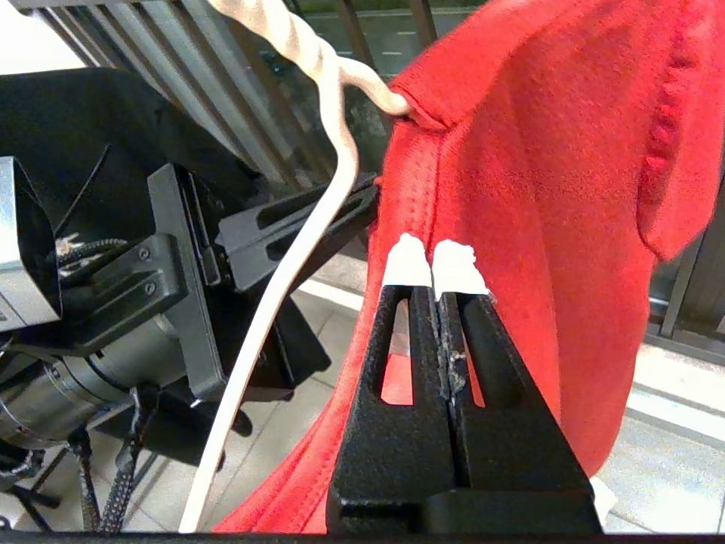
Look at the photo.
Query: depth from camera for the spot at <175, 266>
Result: 8.1in
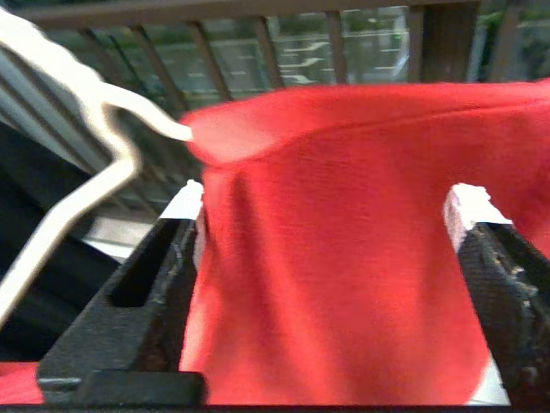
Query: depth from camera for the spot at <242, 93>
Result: 30.7in
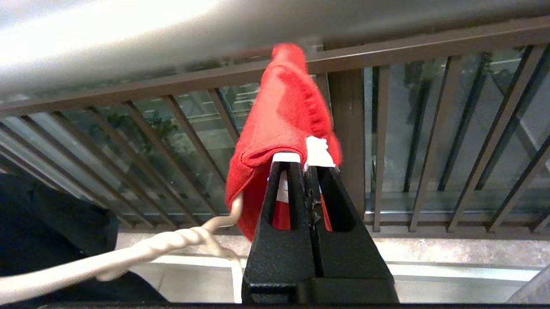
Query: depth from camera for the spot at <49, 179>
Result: 43.2in
